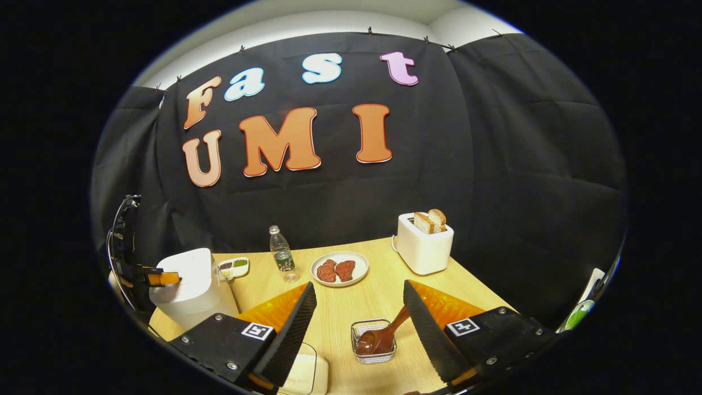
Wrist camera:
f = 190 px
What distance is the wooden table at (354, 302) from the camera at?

41.8 cm

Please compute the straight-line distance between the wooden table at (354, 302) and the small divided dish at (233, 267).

54.1 cm

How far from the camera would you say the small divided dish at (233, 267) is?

59.6 cm

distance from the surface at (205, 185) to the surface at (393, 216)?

98.9 cm

